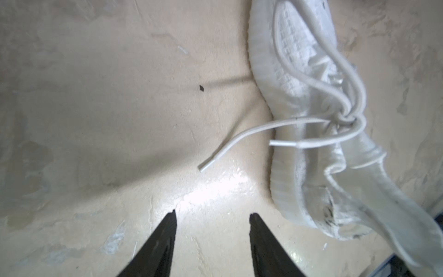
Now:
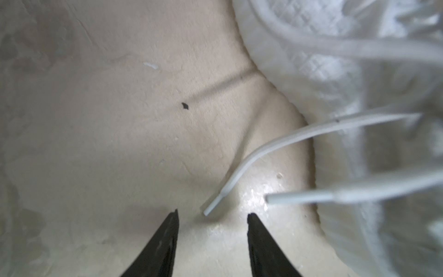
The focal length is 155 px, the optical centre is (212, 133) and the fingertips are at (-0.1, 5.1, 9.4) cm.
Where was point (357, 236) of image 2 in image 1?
[291, 189]
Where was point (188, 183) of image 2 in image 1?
[191, 146]
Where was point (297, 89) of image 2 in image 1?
[277, 97]
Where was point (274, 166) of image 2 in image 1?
[250, 146]
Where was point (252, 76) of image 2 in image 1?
[248, 81]
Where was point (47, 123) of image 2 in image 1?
[78, 67]
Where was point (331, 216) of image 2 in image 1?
[278, 179]
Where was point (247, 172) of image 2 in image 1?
[234, 146]
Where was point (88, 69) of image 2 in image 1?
[130, 34]
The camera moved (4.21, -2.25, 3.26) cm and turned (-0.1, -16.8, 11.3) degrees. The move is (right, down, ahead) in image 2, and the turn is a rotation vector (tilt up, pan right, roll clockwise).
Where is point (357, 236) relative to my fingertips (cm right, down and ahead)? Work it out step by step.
Match in image 1: (291, 189)
Lens distortion: small
With the camera's turn undone = (291, 189) rotated by (0.1, 16.8, -11.3) degrees = (374, 177)
Shift in y = 177 - 236 = -59 px
Pixels from centre = 177 - 133 = 44 px
Depth = (focal length * move down - pixels from centre * move ahead) / shift = (155 * (-2.25) - 44 * 3.26) / (-59) = (-348.75 - 143.44) / (-59) = -492.19 / (-59) = 8.3 cm
Right of the camera ≈ 7.8 cm
Down from the camera ≈ 5.2 cm
From the fingertips = (right, down, depth) - fingertips = (7.8, 5.2, 8.3) - (-0.1, 5.1, 9.4) = (7.9, 0.1, -1.1) cm
Would the fingertips close on that exact spot? no
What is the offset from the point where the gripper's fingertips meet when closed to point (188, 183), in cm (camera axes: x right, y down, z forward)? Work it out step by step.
Match in image 1: (191, 146)
Lens distortion: small
With the camera's turn undone = (191, 146) rotated by (0.1, 16.8, -11.3) degrees = (239, 145)
Shift in x = 239 - 188 = 51 px
Pixels from centre = 239 - 212 = 27 px
Depth = (focal length * move right - pixels from centre * move ahead) / shift = (155 * 4.21 - 27 * 3.26) / 51 = (652.55 - 88.02) / 51 = 564.53 / 51 = 11.1 cm
Right of the camera ≈ -1.7 cm
Down from the camera ≈ 3.3 cm
From the fingertips = (right, down, depth) - fingertips = (-1.7, 3.3, 11.1) - (-0.1, 5.1, 9.4) = (-1.6, -1.8, 1.7) cm
Would the fingertips close on that exact spot? no
